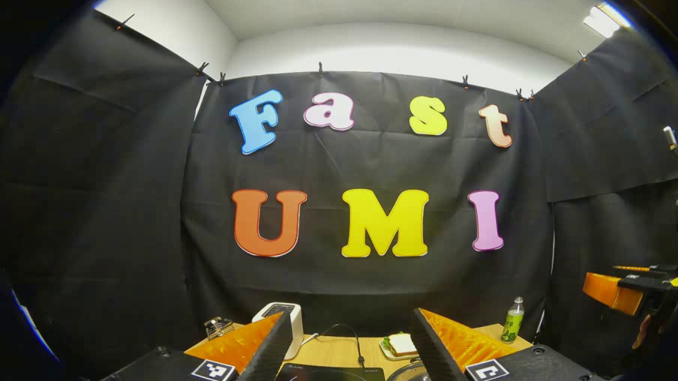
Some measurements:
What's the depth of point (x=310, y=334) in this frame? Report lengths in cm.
78.0 cm
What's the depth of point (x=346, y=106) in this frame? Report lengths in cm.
104.7 cm
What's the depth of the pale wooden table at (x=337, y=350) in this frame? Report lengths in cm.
61.1 cm
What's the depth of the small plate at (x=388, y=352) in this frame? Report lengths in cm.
56.9 cm
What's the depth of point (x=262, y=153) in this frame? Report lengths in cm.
100.0 cm
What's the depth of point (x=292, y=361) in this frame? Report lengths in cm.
52.2 cm
